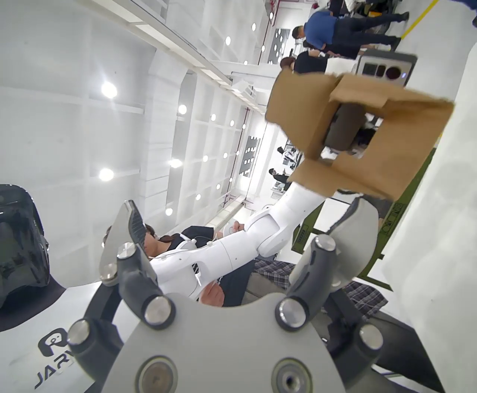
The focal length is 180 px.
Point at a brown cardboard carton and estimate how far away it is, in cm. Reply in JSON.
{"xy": [303, 104], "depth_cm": 13.3}
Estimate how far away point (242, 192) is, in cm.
702.7
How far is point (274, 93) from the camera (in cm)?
12.2
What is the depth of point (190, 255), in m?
0.424
